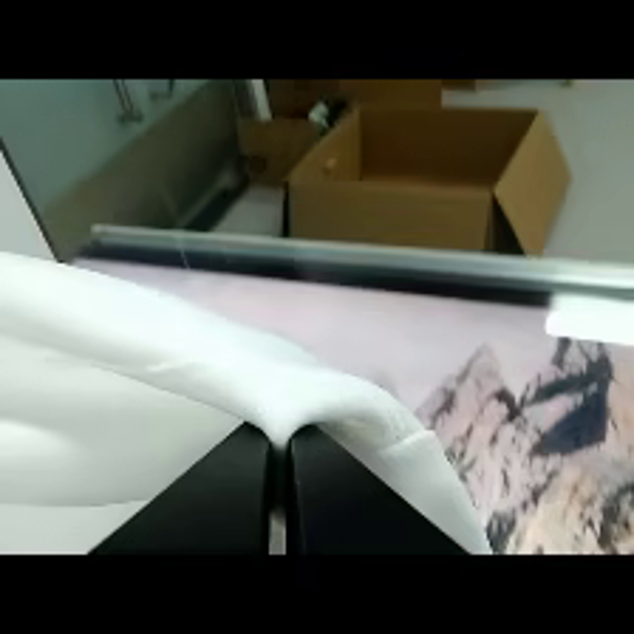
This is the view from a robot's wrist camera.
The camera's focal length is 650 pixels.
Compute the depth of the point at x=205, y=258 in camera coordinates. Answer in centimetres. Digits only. 127.3
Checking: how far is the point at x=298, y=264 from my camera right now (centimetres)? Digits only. 118.5
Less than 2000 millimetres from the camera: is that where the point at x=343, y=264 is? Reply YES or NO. YES
